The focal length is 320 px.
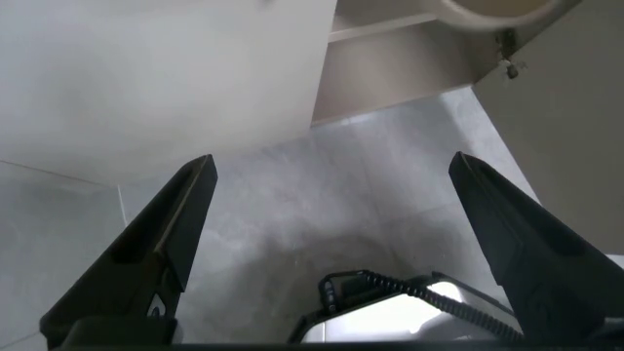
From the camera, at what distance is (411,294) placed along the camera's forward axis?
1.593 feet

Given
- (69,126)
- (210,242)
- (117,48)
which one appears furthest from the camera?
(210,242)

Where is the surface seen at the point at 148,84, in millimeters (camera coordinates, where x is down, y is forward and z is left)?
(-97, 323, 166)

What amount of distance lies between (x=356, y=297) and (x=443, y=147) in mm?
478

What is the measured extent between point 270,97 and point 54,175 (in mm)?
351

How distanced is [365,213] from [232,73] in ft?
1.649

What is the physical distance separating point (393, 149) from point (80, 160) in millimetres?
635

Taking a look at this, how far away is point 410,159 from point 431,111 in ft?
0.460

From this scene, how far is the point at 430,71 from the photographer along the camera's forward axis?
69.9 cm

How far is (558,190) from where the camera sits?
24.42 inches

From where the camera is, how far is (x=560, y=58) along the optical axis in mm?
515

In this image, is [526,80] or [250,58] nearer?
[250,58]

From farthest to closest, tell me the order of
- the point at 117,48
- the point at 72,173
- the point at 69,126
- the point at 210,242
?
the point at 210,242, the point at 72,173, the point at 69,126, the point at 117,48

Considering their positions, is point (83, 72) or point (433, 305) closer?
point (83, 72)

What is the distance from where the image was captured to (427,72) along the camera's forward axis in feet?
2.288

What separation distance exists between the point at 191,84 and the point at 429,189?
62.2 cm

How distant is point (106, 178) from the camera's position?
590mm

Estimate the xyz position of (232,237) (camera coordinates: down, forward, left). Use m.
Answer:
(0.130, 0.714, 0.177)

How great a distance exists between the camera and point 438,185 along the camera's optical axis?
0.787 m

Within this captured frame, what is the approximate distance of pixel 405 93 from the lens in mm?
685

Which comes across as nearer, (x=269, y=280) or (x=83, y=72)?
(x=83, y=72)

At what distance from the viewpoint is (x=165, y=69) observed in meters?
0.305

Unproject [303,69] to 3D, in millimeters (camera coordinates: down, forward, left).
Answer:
(-133, 385, 9)
